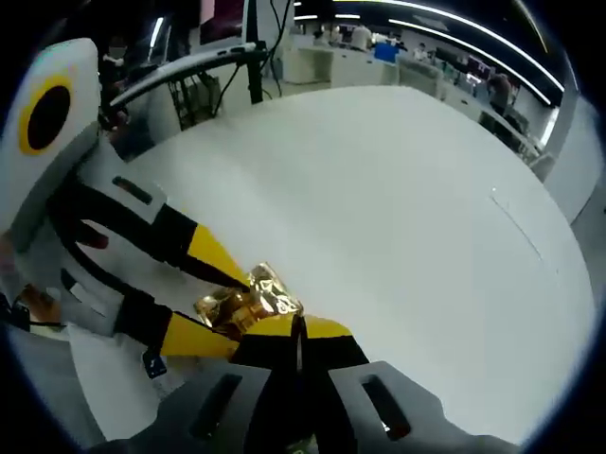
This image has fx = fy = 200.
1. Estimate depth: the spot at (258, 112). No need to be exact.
33cm
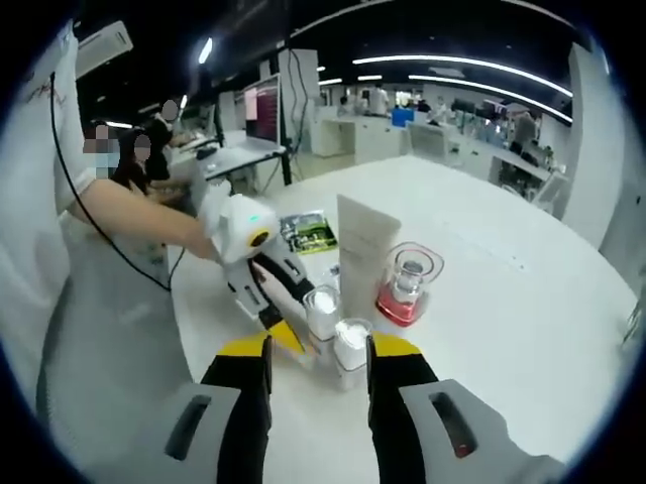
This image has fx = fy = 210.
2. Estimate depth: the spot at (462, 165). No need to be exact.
178cm
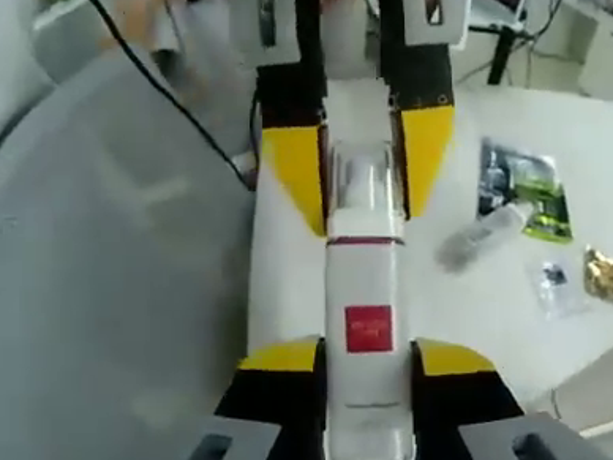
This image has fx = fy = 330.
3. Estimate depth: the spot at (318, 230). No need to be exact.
13cm
